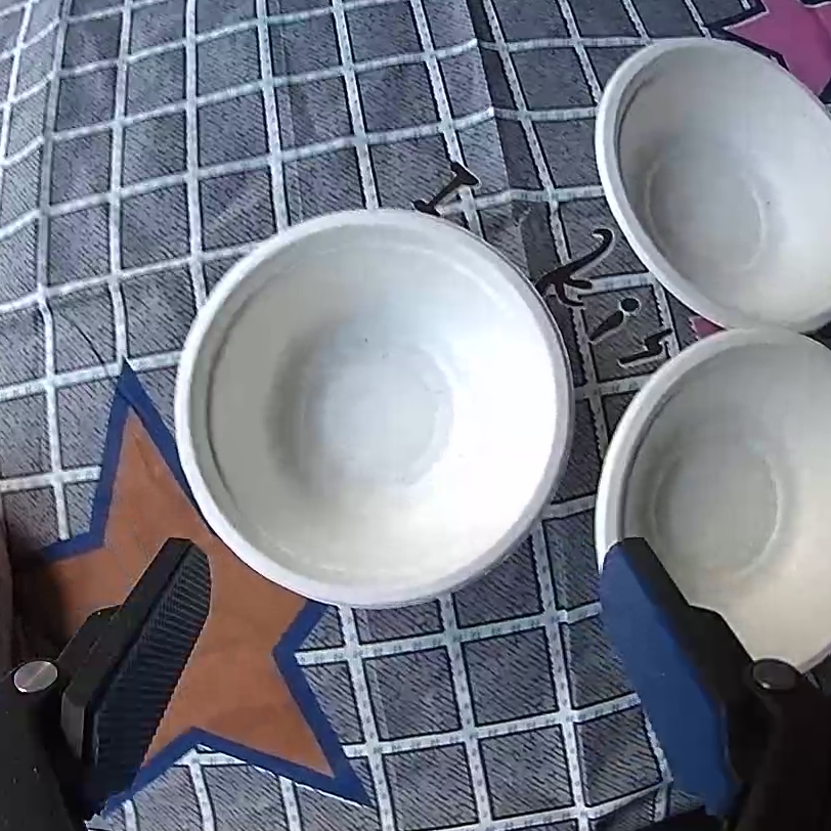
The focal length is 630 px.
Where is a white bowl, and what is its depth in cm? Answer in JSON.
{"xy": [370, 390], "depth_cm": 23.2}
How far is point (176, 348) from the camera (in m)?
0.235
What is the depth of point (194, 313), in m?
0.237
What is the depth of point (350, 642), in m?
0.216
